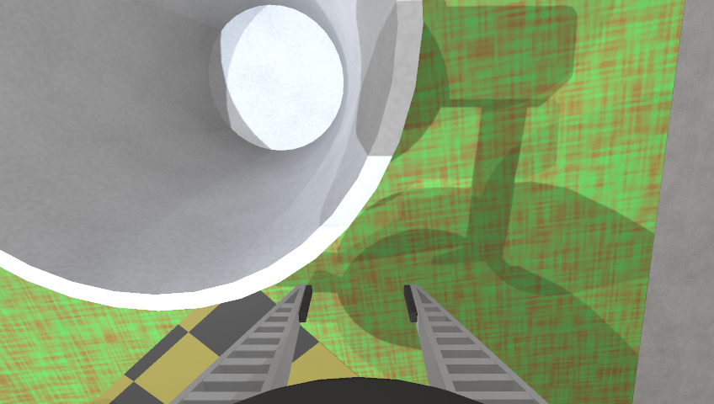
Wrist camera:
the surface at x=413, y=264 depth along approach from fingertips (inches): 0.6
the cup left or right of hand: left
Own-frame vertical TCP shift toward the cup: up
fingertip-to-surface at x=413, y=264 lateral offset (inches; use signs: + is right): +1.0
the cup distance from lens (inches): 3.9
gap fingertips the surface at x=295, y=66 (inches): 3.5
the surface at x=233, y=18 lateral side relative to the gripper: left
